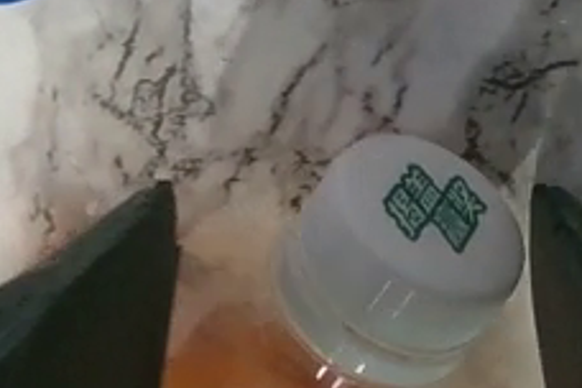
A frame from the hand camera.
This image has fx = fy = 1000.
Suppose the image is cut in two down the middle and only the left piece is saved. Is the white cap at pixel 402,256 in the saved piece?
no
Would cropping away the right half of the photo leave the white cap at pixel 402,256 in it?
no
